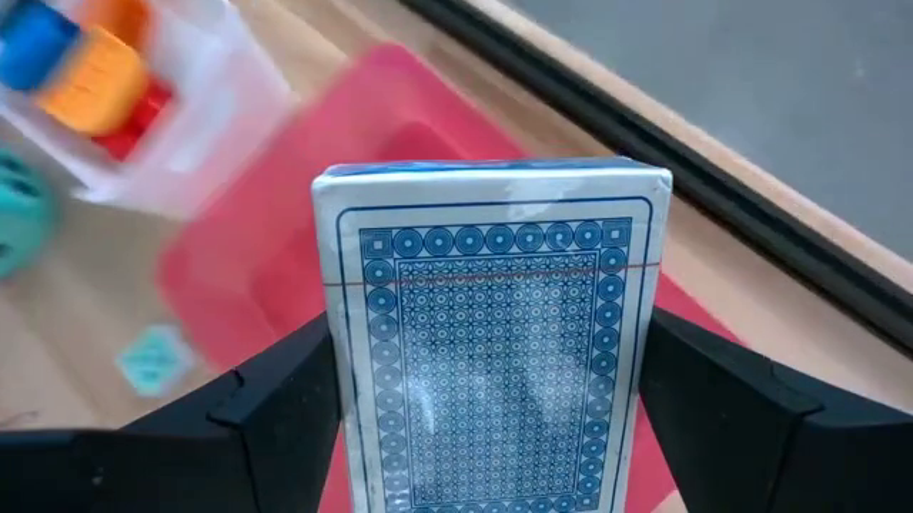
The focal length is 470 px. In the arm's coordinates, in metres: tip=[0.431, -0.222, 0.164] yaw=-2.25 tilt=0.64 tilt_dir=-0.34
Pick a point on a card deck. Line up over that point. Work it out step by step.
Card deck: at (492, 335)
Where the gripper would land: (499, 332)
Error right in the image ≈ 0.001 m
Error up in the image ≈ -0.003 m
Image right, in the arm's axes = (cos(yaw), sin(yaw)) = (cos(-2.25), sin(-2.25)) = (-0.628, -0.778)
Image up, in the arm's axes = (-sin(yaw), cos(yaw)) = (0.778, -0.628)
Move = error right × image right + error up × image up = 0.001 × (-0.628, -0.778) + (-0.003) × (0.778, -0.628) = (-0.003, 0.001) m
Target = tip + move = (0.431, -0.222) + (-0.003, 0.001) = (0.428, -0.221) m
Length of the move = √((-0.003)² + 0.001²) = 0.003 m
Lined up before the move (within 0.02 m)? 0.003 < 0.02, so yes
